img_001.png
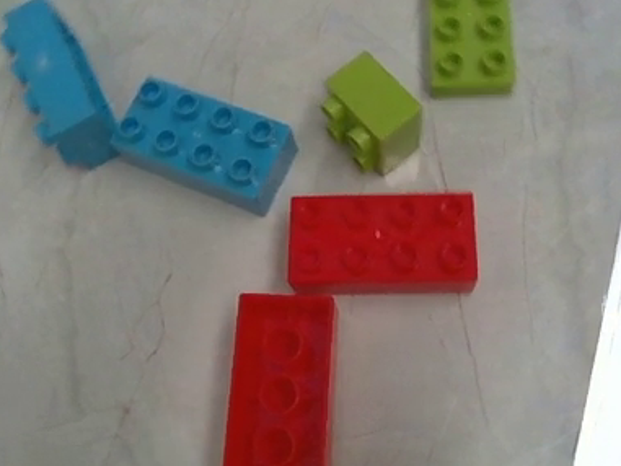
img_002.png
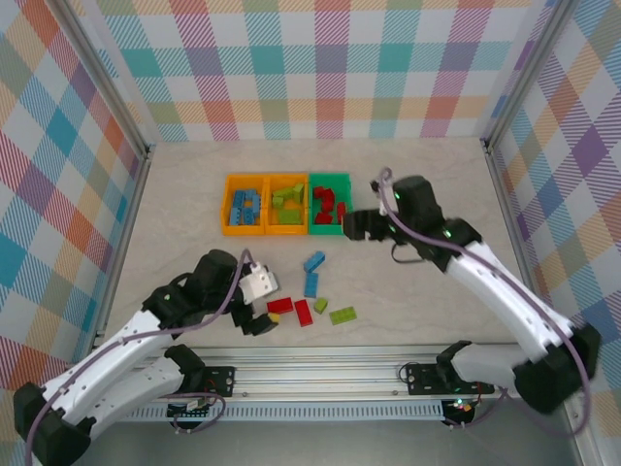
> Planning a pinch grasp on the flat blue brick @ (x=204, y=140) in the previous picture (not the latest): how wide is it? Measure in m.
0.033m
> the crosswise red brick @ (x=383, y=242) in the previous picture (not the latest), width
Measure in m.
0.034m
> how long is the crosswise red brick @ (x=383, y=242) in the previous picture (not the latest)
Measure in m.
0.064m
